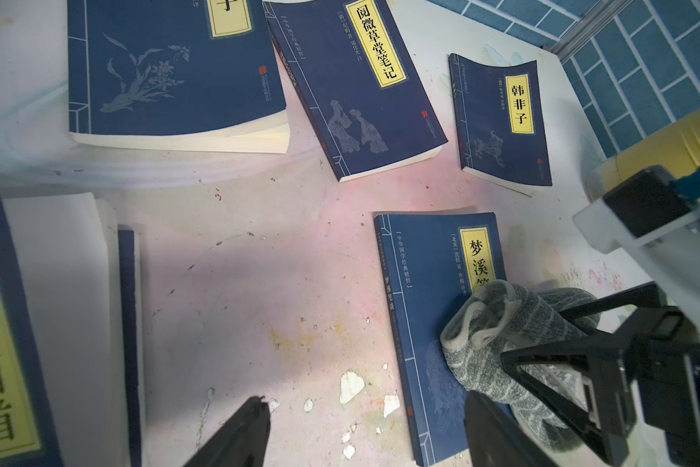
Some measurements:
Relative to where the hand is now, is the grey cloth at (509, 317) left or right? right
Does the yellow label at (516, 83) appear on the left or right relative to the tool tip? right
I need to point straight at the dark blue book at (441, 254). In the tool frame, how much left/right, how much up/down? right: 7.0 cm, down: 2.8 cm
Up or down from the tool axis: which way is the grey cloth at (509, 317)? down
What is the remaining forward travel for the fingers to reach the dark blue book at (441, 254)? approx. 15.4 cm
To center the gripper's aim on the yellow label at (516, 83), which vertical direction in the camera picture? up
